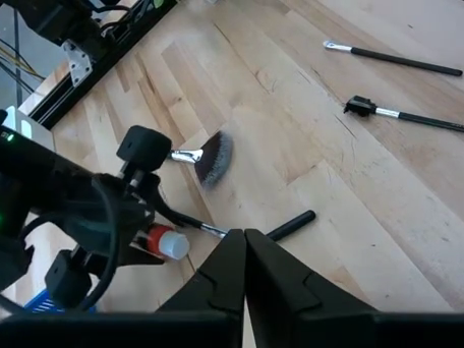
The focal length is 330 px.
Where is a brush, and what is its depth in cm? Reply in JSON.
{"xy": [210, 159], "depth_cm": 37.9}
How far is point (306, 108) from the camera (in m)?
0.350
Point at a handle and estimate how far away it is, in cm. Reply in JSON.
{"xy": [359, 52], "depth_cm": 33.7}
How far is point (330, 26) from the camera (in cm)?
37.4
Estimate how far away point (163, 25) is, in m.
0.569
